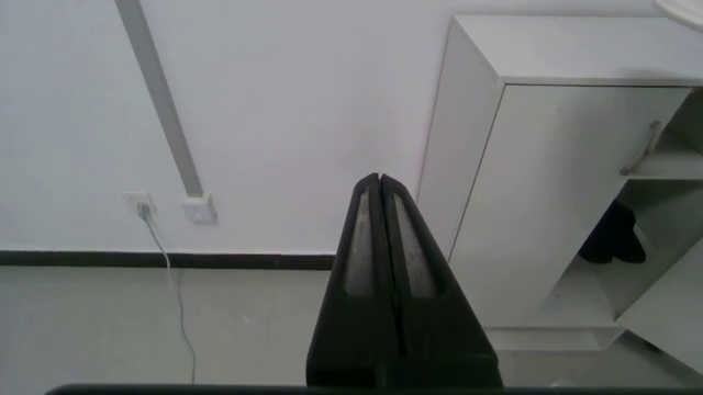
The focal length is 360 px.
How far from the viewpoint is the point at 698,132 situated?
0.67 meters

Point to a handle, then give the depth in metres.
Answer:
[644,149], 0.482 metres

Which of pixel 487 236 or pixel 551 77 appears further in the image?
pixel 487 236

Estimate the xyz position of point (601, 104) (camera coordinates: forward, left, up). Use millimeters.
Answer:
(430, -304, 118)

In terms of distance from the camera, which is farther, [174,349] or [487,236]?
[174,349]

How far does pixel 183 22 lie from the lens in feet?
2.01

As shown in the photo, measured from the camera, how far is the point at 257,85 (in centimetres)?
68.7

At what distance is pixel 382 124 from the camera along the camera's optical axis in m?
0.75

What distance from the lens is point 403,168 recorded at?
2.725 ft

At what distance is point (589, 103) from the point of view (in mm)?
428

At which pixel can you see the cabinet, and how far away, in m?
(550, 66), 0.422 m

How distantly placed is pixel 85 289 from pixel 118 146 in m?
0.51

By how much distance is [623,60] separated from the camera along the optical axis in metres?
0.44

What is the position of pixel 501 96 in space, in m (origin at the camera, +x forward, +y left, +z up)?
(0.414, -0.176, 0.123)

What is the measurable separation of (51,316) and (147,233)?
1.122 feet

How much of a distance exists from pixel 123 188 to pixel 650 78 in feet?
3.31

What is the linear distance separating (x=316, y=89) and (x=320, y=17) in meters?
0.13

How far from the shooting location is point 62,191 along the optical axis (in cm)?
87.5

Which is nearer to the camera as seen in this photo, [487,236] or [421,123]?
[487,236]
